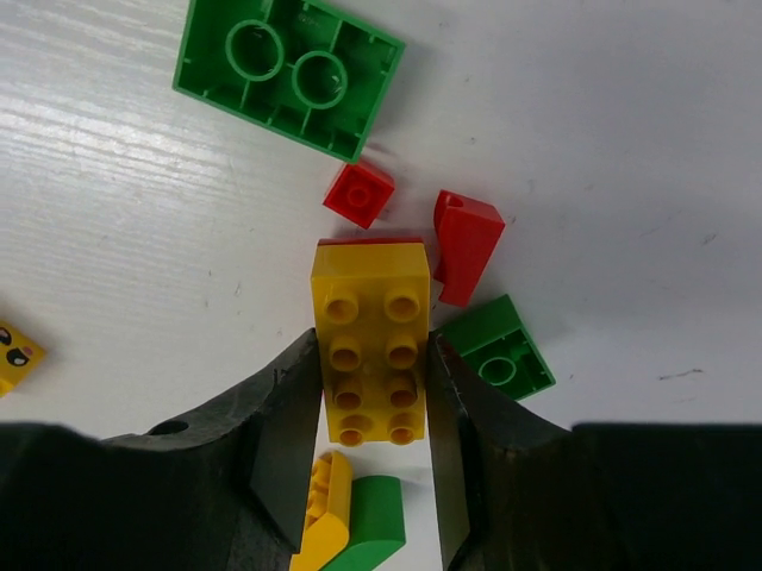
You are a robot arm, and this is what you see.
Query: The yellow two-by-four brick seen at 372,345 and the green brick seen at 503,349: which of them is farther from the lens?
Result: The green brick, by depth.
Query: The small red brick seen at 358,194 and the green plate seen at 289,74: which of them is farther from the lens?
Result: The small red brick, by depth.
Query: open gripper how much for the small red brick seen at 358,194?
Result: Somewhere near 17 millimeters.
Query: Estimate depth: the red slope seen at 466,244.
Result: I'd estimate 144 millimeters.
